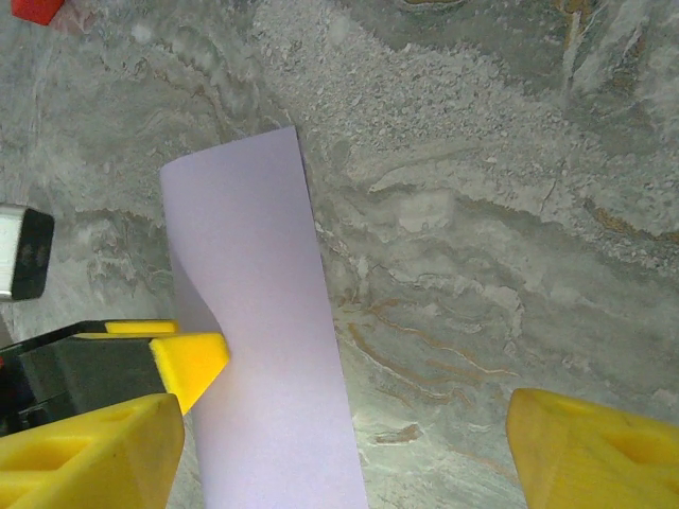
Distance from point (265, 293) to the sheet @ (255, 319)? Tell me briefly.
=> That's roughly 18 mm.
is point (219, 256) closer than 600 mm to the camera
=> Yes.
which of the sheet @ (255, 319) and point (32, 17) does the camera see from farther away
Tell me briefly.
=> It would be point (32, 17).
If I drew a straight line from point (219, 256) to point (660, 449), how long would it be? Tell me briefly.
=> Looks like 216 mm.
